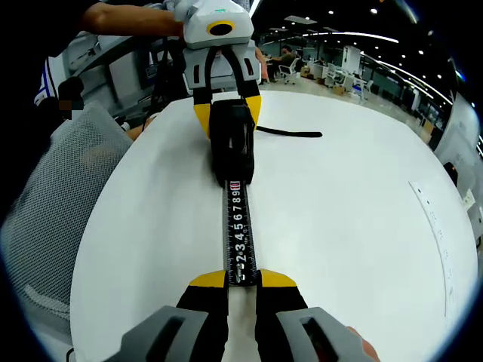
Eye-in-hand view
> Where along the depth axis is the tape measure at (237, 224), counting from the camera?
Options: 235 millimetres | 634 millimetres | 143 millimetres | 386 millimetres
143 millimetres
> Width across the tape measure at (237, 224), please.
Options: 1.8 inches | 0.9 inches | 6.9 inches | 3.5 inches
0.9 inches
